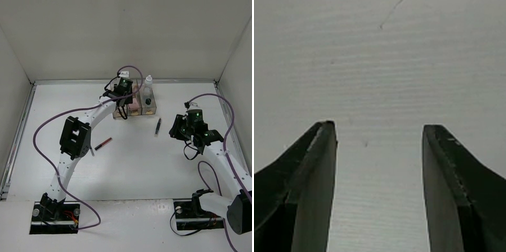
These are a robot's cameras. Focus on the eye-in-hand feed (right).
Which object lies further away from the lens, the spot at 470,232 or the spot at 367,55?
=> The spot at 367,55.
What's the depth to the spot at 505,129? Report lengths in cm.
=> 27.2 cm.
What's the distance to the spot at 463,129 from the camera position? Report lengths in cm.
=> 27.9 cm.
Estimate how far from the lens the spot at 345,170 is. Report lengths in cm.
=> 30.5 cm.
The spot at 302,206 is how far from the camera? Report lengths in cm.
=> 10.6 cm.
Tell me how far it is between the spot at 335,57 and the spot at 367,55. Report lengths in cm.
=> 2.0 cm.
